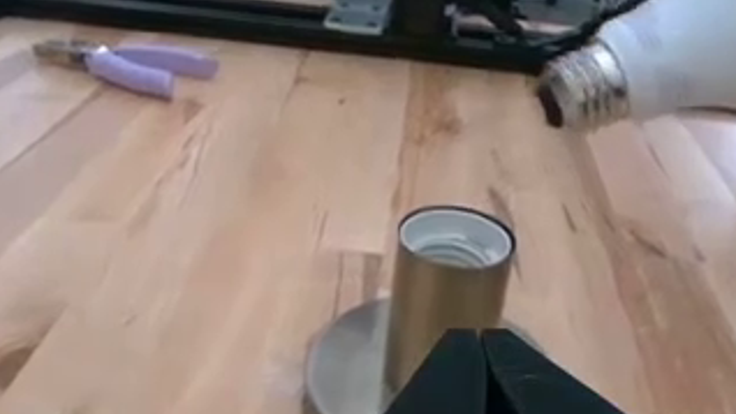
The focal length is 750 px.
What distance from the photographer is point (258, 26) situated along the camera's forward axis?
666mm

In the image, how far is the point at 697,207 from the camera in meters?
0.460

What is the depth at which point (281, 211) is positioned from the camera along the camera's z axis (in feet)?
1.362

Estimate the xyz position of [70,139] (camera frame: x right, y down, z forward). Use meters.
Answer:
(-0.181, -0.041, 0.473)

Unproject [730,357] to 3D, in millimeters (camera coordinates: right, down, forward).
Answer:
(166, 69, 329)

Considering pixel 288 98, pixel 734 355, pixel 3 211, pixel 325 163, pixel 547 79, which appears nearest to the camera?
pixel 547 79

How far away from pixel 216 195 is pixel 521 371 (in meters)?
0.355

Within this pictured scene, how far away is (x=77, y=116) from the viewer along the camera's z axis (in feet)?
1.659

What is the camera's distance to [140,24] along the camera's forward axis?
2.205ft

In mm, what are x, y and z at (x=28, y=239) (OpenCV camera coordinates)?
(-163, 16, 374)

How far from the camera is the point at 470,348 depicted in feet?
0.312

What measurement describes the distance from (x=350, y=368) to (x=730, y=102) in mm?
160

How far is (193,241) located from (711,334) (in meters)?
0.257

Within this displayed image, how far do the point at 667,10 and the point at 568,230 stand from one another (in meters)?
0.215

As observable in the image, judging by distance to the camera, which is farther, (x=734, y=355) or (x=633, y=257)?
(x=633, y=257)

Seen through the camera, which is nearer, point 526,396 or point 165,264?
point 526,396

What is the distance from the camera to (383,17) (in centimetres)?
69.0

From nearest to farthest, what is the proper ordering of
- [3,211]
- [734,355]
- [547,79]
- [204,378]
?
1. [547,79]
2. [204,378]
3. [734,355]
4. [3,211]

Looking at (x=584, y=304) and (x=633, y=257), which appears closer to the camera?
(x=584, y=304)

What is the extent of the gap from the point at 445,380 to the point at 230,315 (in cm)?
26.0

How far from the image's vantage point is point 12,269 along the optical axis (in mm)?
352

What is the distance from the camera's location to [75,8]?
0.674 m

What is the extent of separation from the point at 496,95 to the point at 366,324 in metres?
0.348
